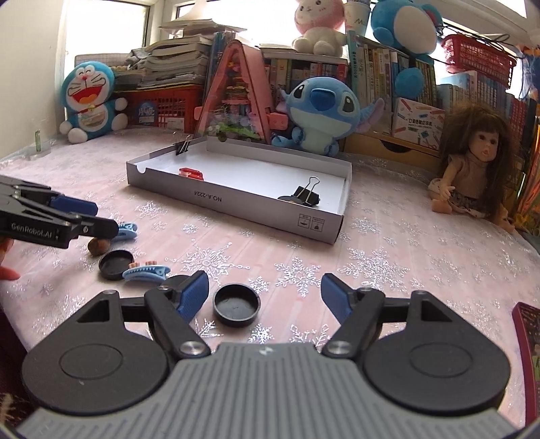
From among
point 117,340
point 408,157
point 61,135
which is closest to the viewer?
point 117,340

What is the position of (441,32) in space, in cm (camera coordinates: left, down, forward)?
(-49.3, -51.7, 43.5)

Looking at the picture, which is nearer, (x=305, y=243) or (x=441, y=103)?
(x=305, y=243)

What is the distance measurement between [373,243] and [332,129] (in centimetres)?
26.5

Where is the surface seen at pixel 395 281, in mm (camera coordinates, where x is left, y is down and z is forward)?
(-124, 64, 215)

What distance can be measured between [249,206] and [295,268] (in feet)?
0.295

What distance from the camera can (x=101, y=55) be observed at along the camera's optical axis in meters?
0.585

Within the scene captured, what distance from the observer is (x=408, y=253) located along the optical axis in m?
0.258

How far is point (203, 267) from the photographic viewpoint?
21.1 cm

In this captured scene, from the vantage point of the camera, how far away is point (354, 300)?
0.089 metres

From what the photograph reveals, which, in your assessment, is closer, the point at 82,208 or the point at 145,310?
the point at 145,310

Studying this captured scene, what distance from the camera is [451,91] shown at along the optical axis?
1.358 ft

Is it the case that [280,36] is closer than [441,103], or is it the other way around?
[441,103]

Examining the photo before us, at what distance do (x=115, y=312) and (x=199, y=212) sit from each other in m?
0.225

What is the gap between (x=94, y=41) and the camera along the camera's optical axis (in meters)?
0.547

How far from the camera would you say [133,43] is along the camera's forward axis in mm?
711

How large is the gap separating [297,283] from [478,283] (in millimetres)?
224

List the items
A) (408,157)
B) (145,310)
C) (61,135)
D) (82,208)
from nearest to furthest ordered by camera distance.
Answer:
(145,310) < (82,208) < (408,157) < (61,135)

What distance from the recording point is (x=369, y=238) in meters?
0.280

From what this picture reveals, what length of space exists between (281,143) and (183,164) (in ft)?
0.614

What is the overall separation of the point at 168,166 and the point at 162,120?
0.344 meters

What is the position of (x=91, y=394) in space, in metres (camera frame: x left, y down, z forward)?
(0.037, 0.038, 0.033)

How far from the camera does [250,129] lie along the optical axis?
1.659 feet
